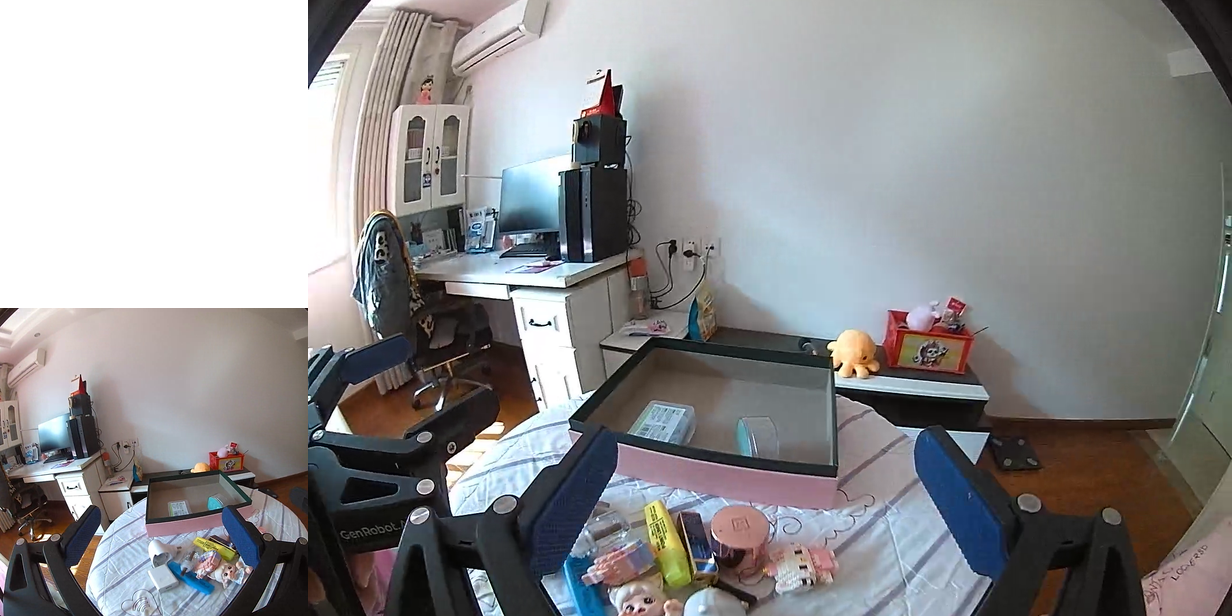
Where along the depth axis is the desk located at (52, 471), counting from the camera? 40.0 in.
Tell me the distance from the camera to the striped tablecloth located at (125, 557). 10.4 in.
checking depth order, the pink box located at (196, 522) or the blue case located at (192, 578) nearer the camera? The blue case.
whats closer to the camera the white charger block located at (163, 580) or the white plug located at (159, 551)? The white charger block.
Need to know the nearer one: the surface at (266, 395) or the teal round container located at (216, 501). The teal round container located at (216, 501).
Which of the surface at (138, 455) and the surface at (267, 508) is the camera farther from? The surface at (138, 455).
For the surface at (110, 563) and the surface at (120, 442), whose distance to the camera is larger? The surface at (120, 442).
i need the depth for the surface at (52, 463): 48.6 in.
